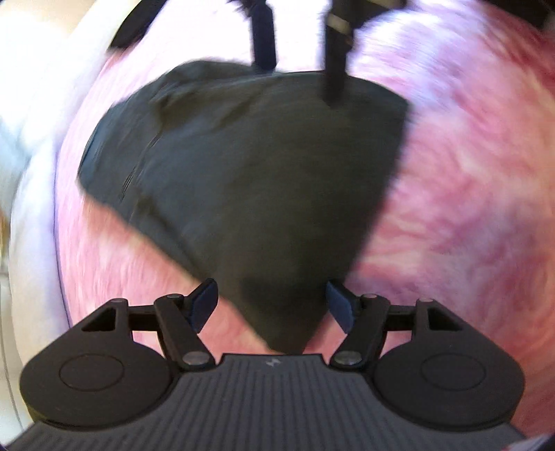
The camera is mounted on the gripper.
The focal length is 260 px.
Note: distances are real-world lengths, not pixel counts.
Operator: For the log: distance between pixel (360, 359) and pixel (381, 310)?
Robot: 2.9 cm
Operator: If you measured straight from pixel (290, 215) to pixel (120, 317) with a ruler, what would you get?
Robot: 13.7 cm
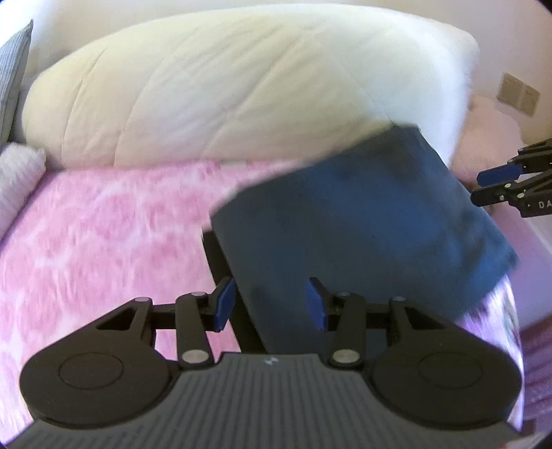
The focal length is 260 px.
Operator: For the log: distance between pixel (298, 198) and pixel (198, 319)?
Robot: 17.7 cm
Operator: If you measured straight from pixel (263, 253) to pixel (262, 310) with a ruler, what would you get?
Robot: 4.9 cm
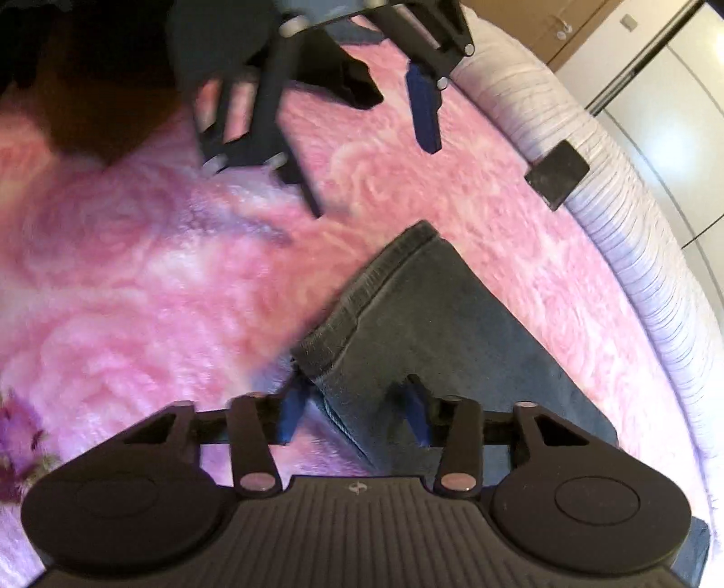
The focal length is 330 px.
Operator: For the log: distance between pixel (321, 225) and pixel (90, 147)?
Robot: 17.8 cm
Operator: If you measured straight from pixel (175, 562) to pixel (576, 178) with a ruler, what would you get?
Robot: 68.5 cm
